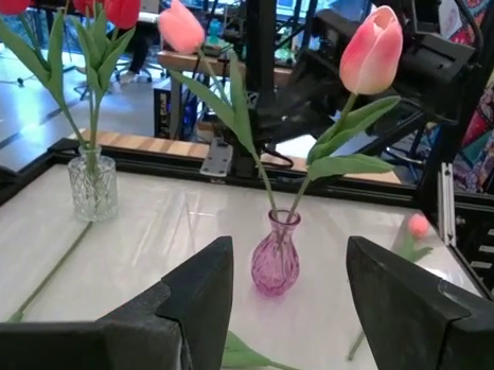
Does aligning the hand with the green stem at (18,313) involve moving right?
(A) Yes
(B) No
B
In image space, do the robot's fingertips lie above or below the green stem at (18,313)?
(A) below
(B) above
B
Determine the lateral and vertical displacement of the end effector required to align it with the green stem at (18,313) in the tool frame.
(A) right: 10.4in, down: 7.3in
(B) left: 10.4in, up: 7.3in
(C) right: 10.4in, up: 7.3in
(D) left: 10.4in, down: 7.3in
D
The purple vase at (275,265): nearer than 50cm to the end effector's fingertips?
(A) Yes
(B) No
A
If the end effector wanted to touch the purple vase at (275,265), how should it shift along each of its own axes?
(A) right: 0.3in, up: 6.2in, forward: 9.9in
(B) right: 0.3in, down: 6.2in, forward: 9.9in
B
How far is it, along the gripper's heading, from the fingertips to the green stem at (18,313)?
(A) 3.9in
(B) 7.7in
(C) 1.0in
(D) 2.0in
B
